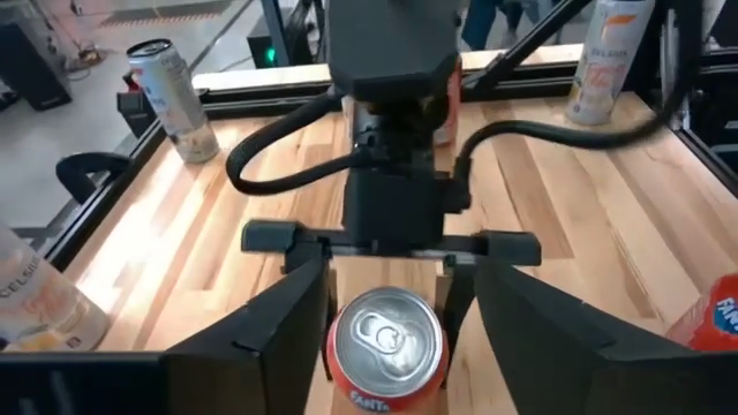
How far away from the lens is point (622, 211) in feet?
1.273

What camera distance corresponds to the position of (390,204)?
185 mm

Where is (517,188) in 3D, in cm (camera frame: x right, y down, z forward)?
(16.8, -2.6, 42.8)

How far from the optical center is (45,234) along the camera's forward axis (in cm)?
175.5

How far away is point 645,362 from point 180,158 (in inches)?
23.66

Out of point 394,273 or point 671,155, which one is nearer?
point 394,273

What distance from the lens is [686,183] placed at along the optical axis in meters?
0.406

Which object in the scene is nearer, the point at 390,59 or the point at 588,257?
the point at 390,59

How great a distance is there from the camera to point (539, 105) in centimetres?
55.0

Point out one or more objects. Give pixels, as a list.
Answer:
- can (386, 339)

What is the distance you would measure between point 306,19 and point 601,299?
221.9 centimetres

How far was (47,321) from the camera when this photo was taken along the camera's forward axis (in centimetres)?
29.7

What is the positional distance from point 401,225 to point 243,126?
48.5 cm

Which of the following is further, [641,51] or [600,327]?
[641,51]

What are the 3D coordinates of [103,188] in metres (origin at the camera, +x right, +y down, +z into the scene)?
(-0.353, -0.029, 0.486)

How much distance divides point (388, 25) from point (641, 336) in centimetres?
14.7

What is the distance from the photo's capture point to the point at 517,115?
53.5cm

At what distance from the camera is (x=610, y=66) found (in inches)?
17.43
